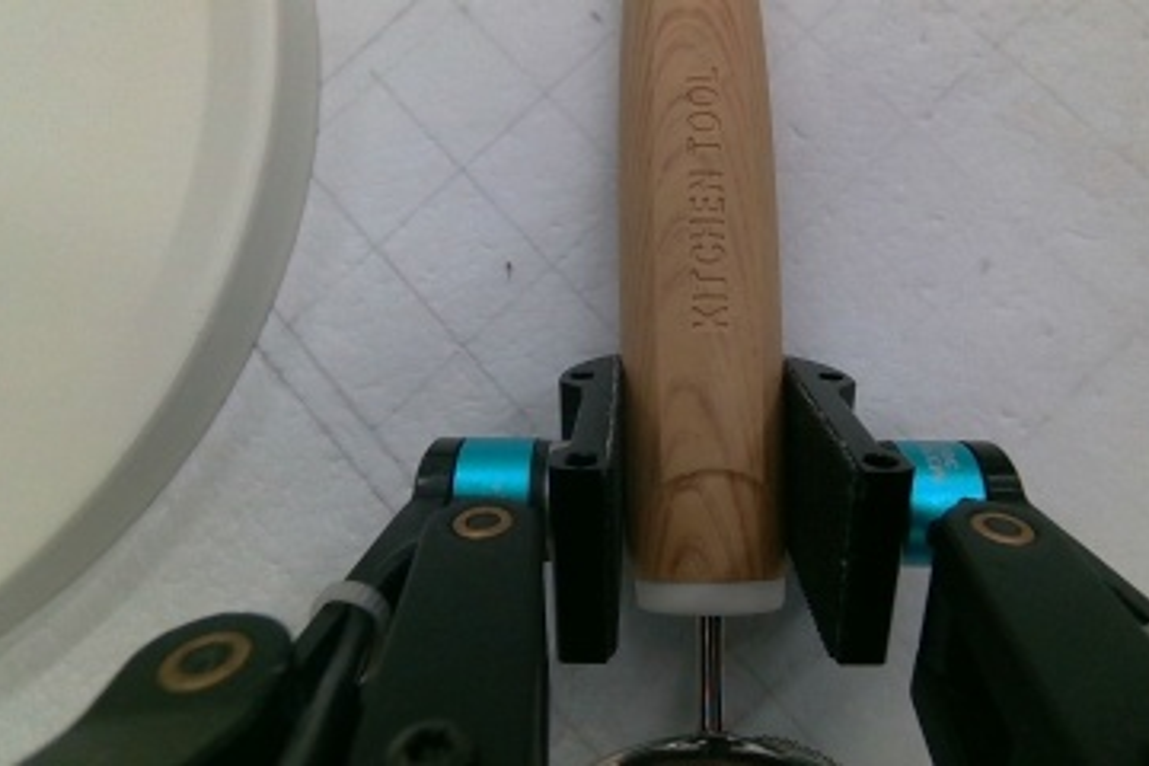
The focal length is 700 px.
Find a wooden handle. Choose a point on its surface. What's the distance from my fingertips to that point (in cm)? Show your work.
Where the fingertips would meet: pixel (694, 429), depth ~ 11.4 cm
Wooden handle: pixel (697, 177), depth ~ 8.6 cm
Ahead = object depth - fingertip depth = 8.6 - 11.4 = -2.8 cm
Right of the fingertips ~ -0.2 cm
Down from the fingertips ~ -3.3 cm
Distance = sqrt(ahead**2 + right**2 + down**2) = sqrt((-2.8)**2 + (-0.2)**2 + (-3.3)**2) = 4.3 cm
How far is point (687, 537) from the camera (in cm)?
7.9
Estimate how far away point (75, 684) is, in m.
0.11
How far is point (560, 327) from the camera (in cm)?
11.5
